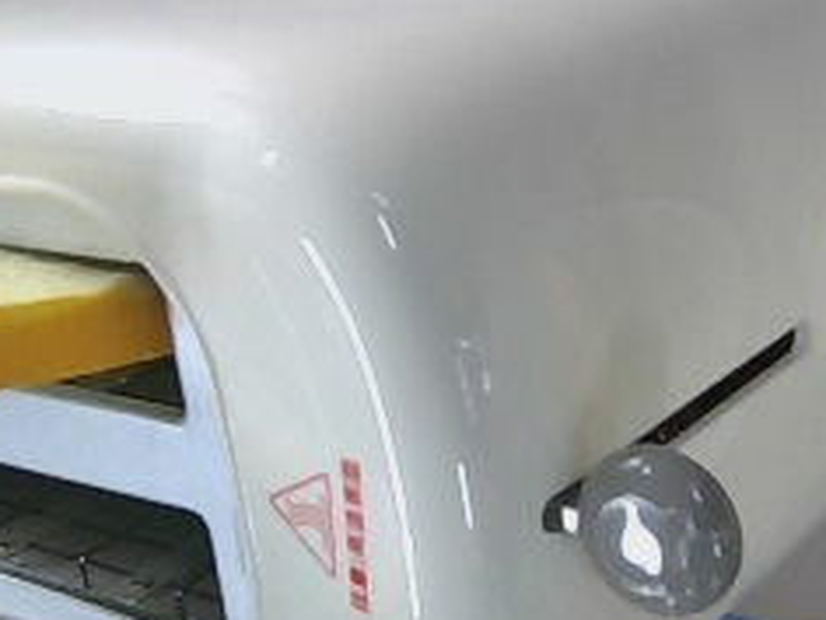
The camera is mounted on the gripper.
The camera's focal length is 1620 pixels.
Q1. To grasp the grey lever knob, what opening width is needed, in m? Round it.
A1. 0.02 m.

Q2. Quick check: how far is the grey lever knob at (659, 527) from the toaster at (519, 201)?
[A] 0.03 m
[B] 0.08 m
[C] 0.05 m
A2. C

